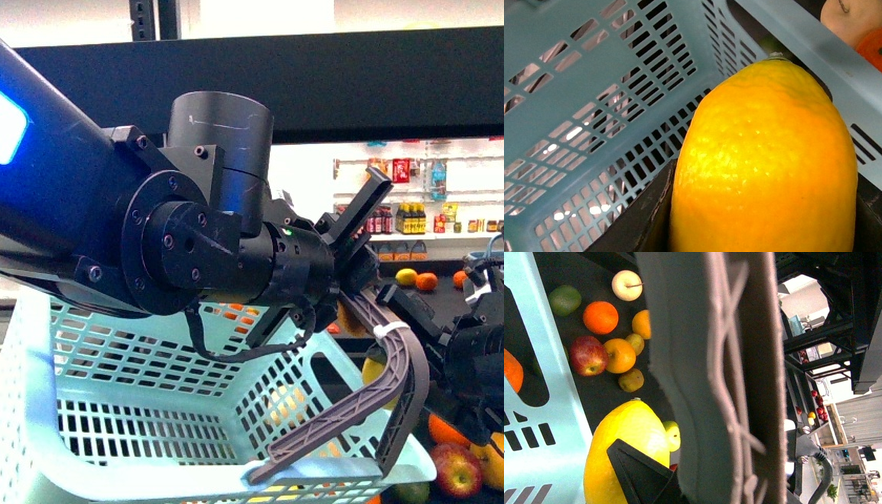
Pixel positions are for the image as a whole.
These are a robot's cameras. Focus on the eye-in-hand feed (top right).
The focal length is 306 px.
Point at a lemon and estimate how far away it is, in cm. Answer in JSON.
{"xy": [766, 174], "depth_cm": 6.8}
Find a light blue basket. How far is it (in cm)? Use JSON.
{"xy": [598, 68], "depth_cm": 26.8}
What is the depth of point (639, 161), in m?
0.364
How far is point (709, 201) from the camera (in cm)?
6.8
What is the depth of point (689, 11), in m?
0.278
